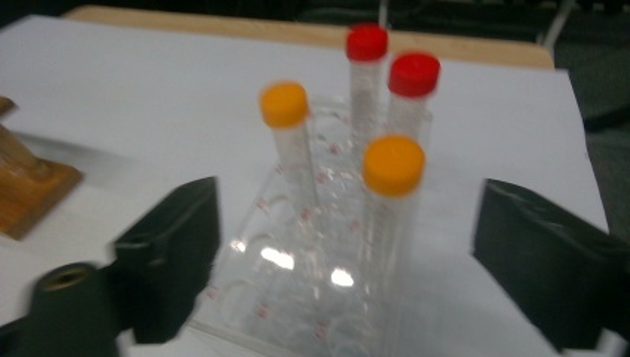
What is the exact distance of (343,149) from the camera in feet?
0.631

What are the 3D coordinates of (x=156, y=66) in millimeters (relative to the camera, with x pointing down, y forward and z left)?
(-143, 409, 201)

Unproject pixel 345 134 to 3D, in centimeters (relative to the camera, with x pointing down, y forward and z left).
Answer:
(-2.7, 19.8, -1.9)

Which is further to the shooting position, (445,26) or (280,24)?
(445,26)

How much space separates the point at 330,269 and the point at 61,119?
0.362 m

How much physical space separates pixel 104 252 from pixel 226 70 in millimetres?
244

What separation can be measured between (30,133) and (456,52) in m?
0.498

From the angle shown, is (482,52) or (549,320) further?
(482,52)

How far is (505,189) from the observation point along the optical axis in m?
0.079

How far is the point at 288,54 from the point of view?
0.402 m

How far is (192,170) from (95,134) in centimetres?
13.0

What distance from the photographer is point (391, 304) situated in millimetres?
185

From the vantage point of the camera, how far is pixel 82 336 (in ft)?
0.150

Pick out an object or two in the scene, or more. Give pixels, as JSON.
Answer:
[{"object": "clear plastic rack", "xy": [290, 296]}]

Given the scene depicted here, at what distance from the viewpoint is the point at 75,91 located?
0.385 metres

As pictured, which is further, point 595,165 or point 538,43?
point 538,43

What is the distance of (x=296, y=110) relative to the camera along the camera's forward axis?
13.5 centimetres

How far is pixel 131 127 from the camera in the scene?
0.331 meters
